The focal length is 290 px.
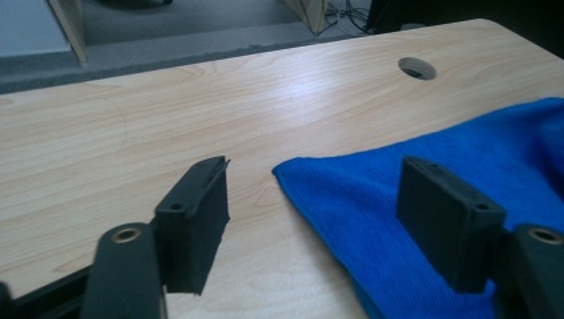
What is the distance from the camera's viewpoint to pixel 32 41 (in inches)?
41.60

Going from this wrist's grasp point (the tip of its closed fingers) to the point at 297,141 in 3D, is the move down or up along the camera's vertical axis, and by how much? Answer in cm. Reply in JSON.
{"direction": "up", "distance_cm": 2.4}

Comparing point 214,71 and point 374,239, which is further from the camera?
point 214,71

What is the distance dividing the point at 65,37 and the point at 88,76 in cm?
15.7

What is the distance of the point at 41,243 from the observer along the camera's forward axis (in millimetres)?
177

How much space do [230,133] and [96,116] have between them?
0.12m

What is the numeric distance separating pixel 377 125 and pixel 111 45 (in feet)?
4.60

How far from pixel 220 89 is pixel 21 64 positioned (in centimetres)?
128.2

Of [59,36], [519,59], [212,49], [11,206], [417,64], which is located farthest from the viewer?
[212,49]

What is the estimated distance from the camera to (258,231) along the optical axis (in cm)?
19.9

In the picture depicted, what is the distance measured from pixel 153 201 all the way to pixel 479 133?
0.30 meters

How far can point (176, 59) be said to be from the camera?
1275 millimetres

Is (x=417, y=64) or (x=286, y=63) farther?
(x=417, y=64)

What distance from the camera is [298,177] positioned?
22.3cm

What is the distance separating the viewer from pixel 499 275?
66 millimetres

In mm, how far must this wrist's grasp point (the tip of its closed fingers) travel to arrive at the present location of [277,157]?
131

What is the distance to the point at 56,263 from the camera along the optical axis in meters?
0.17

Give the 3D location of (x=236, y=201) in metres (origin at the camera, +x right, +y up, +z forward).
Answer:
(-0.034, -0.031, 0.212)

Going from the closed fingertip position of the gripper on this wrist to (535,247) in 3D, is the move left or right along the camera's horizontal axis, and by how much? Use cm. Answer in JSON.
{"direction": "right", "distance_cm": 4.2}

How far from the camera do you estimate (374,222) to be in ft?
0.69

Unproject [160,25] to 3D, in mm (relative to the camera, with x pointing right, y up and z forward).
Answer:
(-609, 668, 1430)

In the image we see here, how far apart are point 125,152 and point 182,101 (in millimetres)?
73

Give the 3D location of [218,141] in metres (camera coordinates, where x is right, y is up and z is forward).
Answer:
(-0.054, 0.015, 0.246)

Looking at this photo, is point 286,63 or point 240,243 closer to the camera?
point 240,243

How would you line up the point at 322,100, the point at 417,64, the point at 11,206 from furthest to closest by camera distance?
the point at 417,64
the point at 322,100
the point at 11,206

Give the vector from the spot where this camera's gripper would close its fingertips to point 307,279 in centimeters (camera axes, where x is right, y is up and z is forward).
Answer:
(0.7, -6.9, 6.9)

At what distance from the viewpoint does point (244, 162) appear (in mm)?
235
